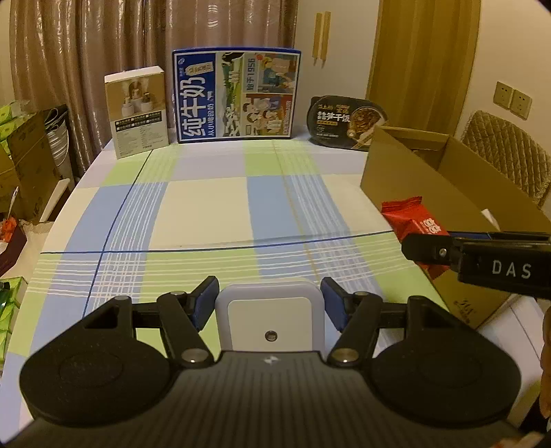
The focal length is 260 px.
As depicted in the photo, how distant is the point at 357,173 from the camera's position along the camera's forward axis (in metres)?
0.52

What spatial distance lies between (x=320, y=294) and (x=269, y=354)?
69mm

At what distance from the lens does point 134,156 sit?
20.04 inches

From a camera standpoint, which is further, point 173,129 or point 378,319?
point 173,129

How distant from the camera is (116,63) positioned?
3.375ft

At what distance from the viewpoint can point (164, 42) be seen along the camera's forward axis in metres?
1.04

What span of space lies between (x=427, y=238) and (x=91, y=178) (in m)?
0.56

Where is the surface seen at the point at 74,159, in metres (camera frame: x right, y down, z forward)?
(-1.215, -0.374, 1.221)

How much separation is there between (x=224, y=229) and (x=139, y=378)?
1.040ft

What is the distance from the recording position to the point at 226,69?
47.5 cm

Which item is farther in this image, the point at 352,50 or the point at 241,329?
the point at 352,50

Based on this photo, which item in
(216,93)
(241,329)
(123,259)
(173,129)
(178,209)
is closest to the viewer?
(241,329)

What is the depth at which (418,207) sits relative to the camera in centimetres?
17.6

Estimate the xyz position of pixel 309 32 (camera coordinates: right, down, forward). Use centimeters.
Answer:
(17.9, -88.3, 97.0)

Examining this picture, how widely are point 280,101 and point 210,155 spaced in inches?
8.02

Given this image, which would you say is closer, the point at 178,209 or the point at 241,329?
the point at 241,329

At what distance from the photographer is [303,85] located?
1169 millimetres

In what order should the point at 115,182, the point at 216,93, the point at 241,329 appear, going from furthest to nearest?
the point at 216,93, the point at 115,182, the point at 241,329

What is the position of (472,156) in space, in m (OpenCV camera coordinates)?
(0.395, -0.124, 0.377)

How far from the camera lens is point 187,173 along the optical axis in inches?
18.29

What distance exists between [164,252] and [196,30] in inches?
52.89

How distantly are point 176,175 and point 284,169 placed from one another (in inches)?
8.30

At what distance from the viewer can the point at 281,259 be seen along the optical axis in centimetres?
32.6
